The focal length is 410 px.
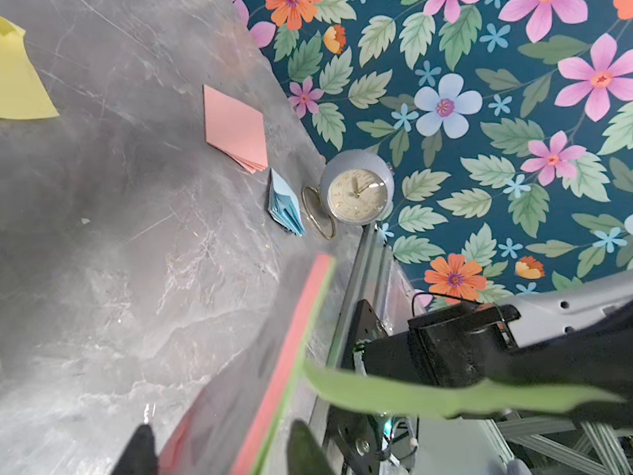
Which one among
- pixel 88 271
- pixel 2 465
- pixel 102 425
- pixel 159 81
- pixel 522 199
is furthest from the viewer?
pixel 522 199

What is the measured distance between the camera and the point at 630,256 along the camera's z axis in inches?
27.36

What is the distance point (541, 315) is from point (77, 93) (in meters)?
0.391

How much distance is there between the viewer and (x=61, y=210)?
216 mm

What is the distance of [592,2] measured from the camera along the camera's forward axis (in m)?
0.575

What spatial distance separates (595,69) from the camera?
604 millimetres

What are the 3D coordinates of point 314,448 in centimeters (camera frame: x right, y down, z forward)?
(-0.2, 3.9, 8.7)

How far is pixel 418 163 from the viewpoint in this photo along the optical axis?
70.0cm

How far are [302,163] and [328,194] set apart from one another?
7.2cm

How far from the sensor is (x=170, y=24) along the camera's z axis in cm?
40.4

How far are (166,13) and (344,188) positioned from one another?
278 millimetres

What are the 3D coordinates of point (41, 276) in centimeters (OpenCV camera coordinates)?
(-14.5, 2.0, 19.4)

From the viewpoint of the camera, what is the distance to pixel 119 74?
0.997 feet

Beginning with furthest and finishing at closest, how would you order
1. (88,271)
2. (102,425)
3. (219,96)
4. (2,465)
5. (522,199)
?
(522,199) > (219,96) > (88,271) > (102,425) > (2,465)

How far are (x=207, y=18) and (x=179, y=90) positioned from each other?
0.167 meters

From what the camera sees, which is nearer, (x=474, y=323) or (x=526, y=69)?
(x=474, y=323)

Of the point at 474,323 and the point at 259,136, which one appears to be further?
the point at 259,136

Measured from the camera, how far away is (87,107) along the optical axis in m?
0.261

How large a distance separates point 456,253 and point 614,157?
23.4 cm

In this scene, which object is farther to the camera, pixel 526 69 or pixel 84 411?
pixel 526 69

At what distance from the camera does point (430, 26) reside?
0.615 metres

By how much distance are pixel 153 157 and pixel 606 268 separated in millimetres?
678

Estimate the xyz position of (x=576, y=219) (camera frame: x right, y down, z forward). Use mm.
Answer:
(359, -28, 689)
